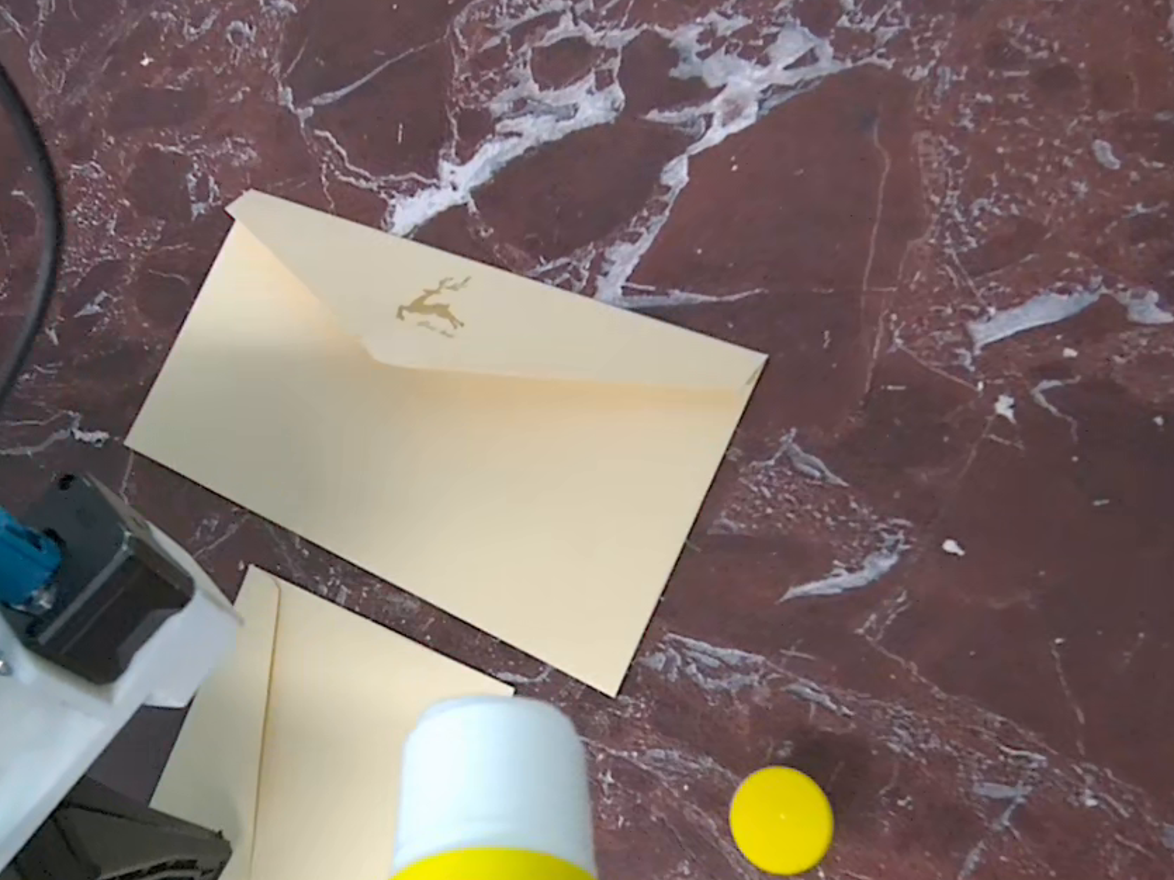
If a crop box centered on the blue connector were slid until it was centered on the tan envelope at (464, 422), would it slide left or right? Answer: right
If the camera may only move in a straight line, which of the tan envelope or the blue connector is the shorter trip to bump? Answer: the blue connector
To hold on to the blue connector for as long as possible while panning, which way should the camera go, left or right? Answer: left
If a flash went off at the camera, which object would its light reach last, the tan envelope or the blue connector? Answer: the tan envelope
